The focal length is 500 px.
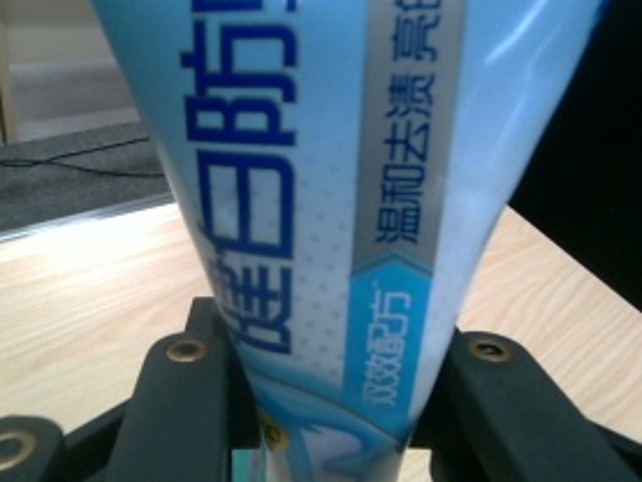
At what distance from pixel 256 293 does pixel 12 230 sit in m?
1.301

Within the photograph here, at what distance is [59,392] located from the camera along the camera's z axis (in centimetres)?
29.4

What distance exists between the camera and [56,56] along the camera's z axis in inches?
49.41

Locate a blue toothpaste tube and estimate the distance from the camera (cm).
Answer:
(327, 170), 5.2 cm

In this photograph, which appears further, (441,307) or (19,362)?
(19,362)

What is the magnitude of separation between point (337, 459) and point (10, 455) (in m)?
0.045

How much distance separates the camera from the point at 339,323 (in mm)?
62

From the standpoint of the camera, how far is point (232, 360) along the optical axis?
7.6 cm

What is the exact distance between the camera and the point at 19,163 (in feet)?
4.235

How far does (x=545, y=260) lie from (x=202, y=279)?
37.7 centimetres

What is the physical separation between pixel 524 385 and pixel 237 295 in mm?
41

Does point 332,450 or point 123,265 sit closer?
point 332,450

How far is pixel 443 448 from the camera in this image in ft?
0.262

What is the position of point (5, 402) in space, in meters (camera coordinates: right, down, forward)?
(-0.187, 0.096, 0.279)

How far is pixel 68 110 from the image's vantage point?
152.0 centimetres

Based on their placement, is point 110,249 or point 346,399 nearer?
point 346,399

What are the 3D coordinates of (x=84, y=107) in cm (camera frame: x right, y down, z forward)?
(-76.8, -43.4, 155.3)

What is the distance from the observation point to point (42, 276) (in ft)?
1.138
